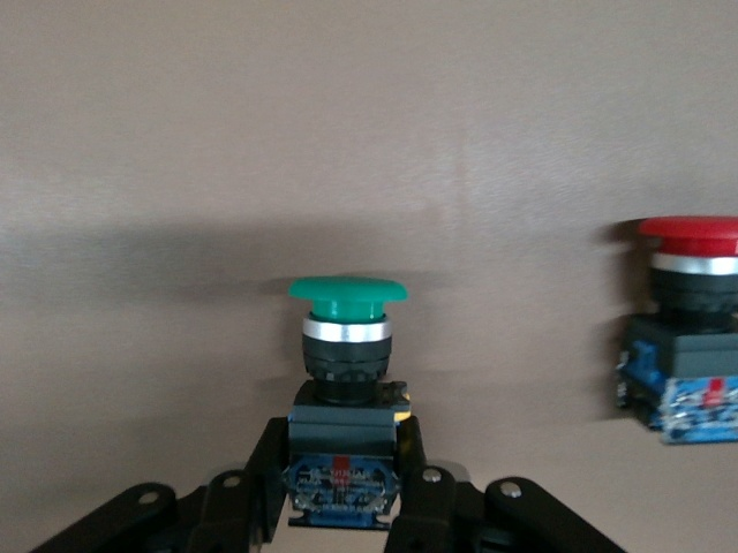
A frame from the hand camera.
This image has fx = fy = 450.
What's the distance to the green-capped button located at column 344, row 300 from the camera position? Approx. 5.5 in
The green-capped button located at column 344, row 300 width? Approx. 0.6 in
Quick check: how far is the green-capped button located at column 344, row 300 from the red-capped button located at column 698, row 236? Approx. 4.6 in
